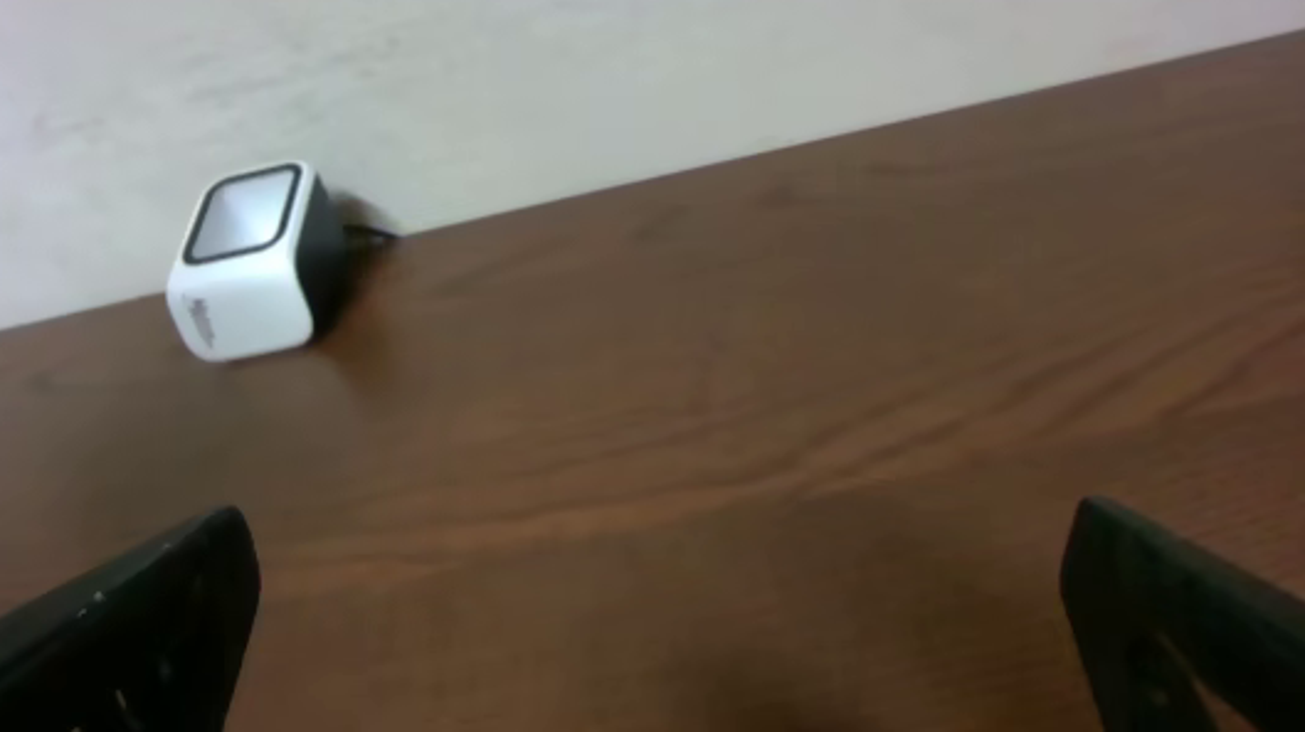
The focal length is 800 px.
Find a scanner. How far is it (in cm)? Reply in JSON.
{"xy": [252, 267], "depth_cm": 47.3}
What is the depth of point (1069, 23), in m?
0.58
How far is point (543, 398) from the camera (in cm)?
41.2
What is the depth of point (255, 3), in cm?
52.8
